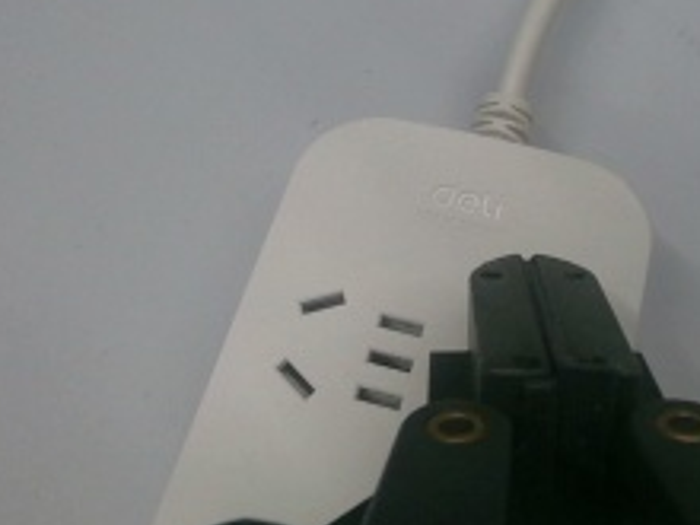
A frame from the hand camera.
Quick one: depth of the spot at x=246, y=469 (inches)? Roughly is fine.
4 in.
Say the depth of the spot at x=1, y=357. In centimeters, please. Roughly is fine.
16 cm.
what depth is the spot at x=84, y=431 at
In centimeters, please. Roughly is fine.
15 cm.
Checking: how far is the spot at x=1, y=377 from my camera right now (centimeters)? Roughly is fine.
16 cm.
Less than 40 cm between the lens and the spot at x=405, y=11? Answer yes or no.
Yes.
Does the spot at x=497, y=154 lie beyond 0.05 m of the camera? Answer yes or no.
Yes.
